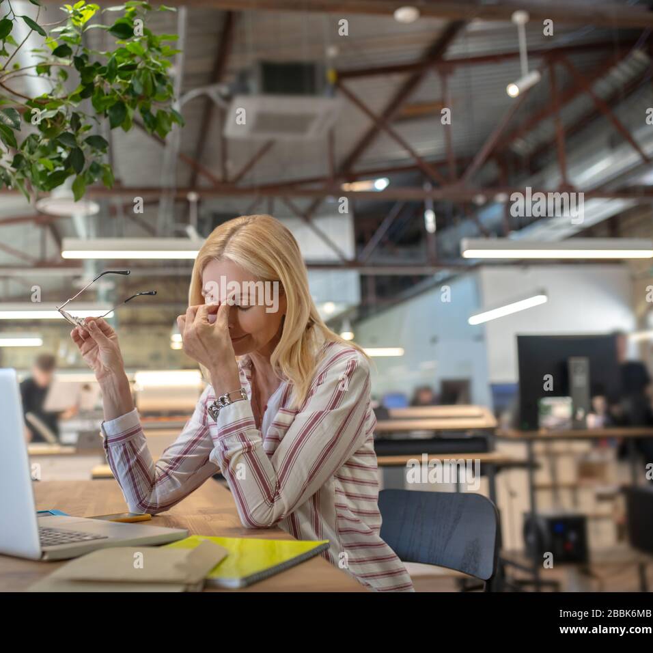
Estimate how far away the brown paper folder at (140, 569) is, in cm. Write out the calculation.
Edges: (46, 577), (219, 564)
True size ≈ 19.7 cm
Apparent size = √((219 - 46)² + (577 - 564)²) = 173 px
Focal length ≈ 710 px
Depth = focal length · true size / apparent size = 710 · 19.7 / 173 = 80.8 cm
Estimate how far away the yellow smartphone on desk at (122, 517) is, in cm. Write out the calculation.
Edges: (91, 517), (152, 517)
True size ≈ 12.2 cm
Apparent size = 152 - 91 = 61 px
Depth = focal length · true size / apparent size = 710 · 12.2 / 61 = 142.0 cm
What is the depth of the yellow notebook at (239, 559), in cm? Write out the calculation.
Edges: (168, 545), (324, 551)
True size ≈ 21.1 cm
Apparent size = √((324 - 168)² + (551 - 545)²) = 156 px
Depth = focal length · true size / apparent size = 710 · 21.1 / 156 = 96.0 cm
